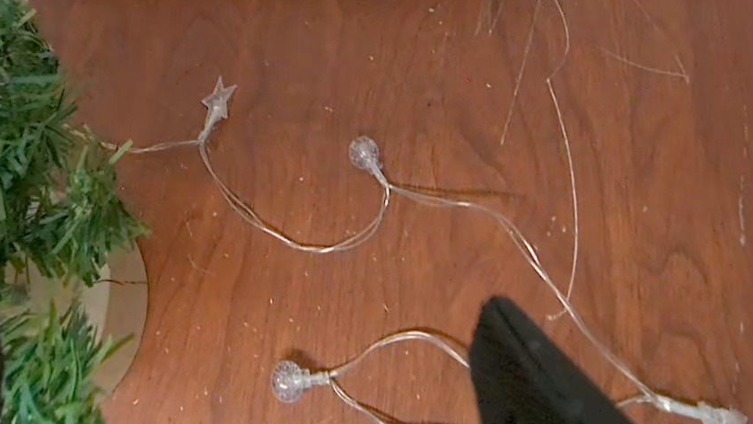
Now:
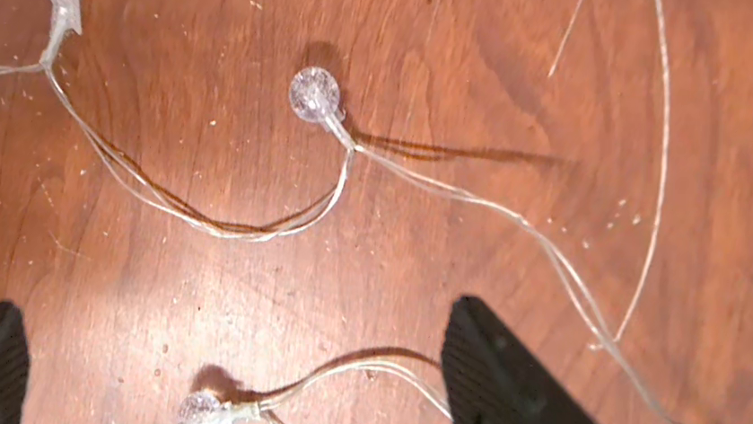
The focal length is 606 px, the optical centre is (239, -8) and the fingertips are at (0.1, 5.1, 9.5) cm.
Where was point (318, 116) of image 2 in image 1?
[366, 163]
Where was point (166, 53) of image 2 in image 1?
[274, 138]
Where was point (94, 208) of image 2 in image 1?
[221, 238]
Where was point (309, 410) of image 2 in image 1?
[364, 378]
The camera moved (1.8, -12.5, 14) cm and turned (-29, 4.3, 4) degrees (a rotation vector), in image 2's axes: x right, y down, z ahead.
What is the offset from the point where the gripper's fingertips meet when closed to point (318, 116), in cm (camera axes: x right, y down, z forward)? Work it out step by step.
In image 1: (366, 163)
Lens distortion: small
Without the rotation = (366, 163) rotated by (29, -4.3, -4) degrees = (318, -158)
Parallax in y = -158 - 116 = -274 px
Pixels from centre = -158 - (-8) = -150 px
Depth = (focal length × move down - pixels from centre × move ahead) / parallax = (606 × (-12.5) - (-150) × 14) / (-274) = (-7575 - (-2100)) / (-274) = -5475 / (-274) = 20.0 cm
Right of the camera ≈ 2.6 cm
Down from the camera ≈ 3.8 cm
From the fingertips = (right, down, depth) - fingertips = (2.6, 3.8, 20.0) - (0.1, 5.1, 9.5) = (2.5, -1.3, 10.5) cm
Between the fingers? no
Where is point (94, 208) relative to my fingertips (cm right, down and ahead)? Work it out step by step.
In image 1: (221, 238)
Lens distortion: small
Without the rotation = (221, 238) rotated by (29, -4.3, -4) degrees = (183, -79)
Parallax in y = -79 - 208 = -287 px
Pixels from centre = -79 - (-8) = -71 px
Depth = (focal length × move down - pixels from centre × move ahead) / parallax = (606 × (-12.5) - (-71) × 14) / (-287) = (-7575 - (-994)) / (-287) = -6581 / (-287) = 22.9 cm
Right of the camera ≈ -5.5 cm
Down from the camera ≈ 7.6 cm
From the fingertips = (right, down, depth) - fingertips = (-5.5, 7.6, 22.9) - (0.1, 5.1, 9.5) = (-5.6, 2.5, 13.4) cm
Between the fingers? no
